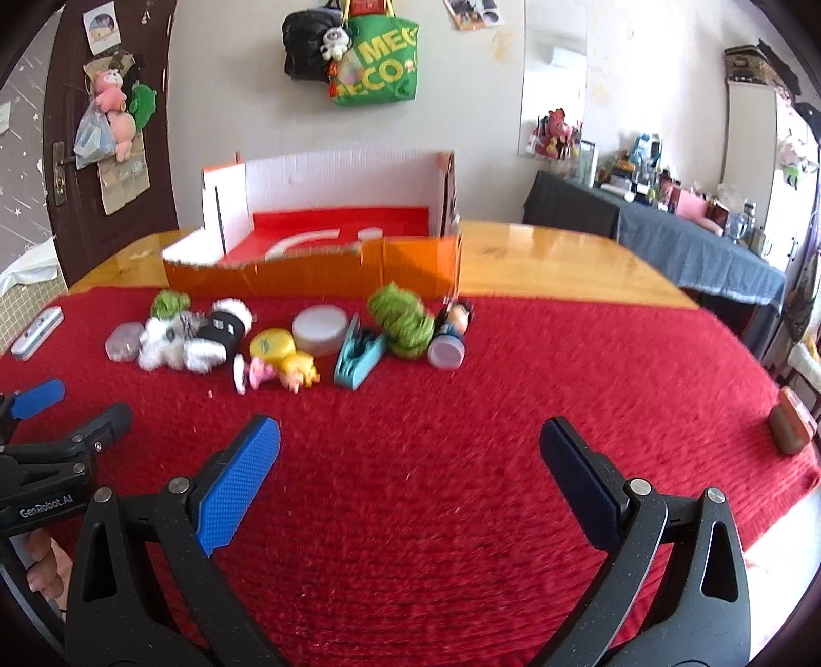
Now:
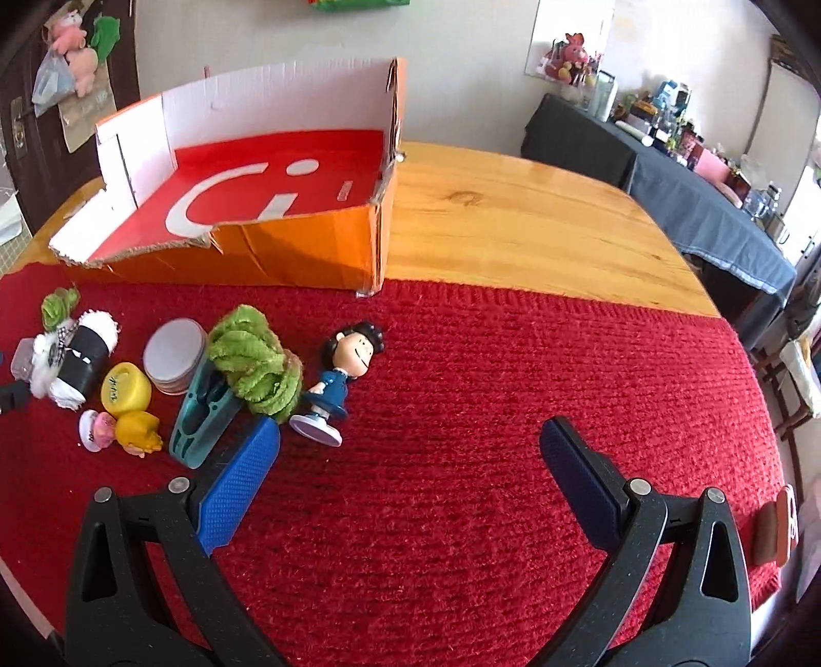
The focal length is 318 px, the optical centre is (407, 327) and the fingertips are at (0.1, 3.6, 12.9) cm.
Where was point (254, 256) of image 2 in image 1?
[382, 267]
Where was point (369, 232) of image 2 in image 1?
[455, 256]
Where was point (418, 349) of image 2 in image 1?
[489, 325]
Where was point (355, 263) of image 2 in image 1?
[446, 276]
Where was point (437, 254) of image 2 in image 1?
[486, 283]
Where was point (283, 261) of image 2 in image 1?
[399, 273]
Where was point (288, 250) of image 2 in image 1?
[407, 264]
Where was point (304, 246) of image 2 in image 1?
[417, 261]
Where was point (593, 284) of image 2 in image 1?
[597, 294]
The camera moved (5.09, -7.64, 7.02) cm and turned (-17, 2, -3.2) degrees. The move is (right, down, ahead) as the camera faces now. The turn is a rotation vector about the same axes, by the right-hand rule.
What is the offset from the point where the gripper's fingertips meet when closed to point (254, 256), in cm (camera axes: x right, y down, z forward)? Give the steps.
Match in image 1: (382, 267)
Lens distortion: too large to triangulate
Depth ≈ 13.6 cm
Right of the camera ≈ -7.3 cm
Down from the camera ≈ -3.4 cm
From the fingertips = (right, down, depth) − fingertips = (-7.3, -3.4, 13.6) − (0.1, 3.6, 12.9) = (-7.4, -7.0, 0.7) cm
Between the fingers? no
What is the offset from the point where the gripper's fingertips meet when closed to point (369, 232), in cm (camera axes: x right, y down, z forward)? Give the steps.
Match in image 1: (455, 256)
Lens distortion: small
Without the rotation = (455, 256) rotated by (17, -2, 3.2) degrees = (456, 150)
Disparity in x = 456 − 369 = 87 px
Pixels from centre = 456 − 407 = 49 px
Depth = (focal length × move right − pixels from centre × move ahead) ÷ disparity = (318 × 5.09 − 49 × 7.02) ÷ 87 = (1618.62 − 343.98) ÷ 87 = 1274.64 ÷ 87 = 14.7 cm
Right of the camera = (x − centre x) × depth ÷ focal length = (369 − 407) × 14.7 ÷ 318 = -1.8 cm
Down from the camera = (y − centre y) × depth ÷ focal length = (232 − 327) × 14.7 ÷ 318 = -4.4 cm
From the fingertips = (right, down, depth) − fingertips = (-1.8, -4.4, 14.7) − (0.1, 3.6, 12.9) = (-1.9, -8.0, 1.8) cm
Between the fingers? no
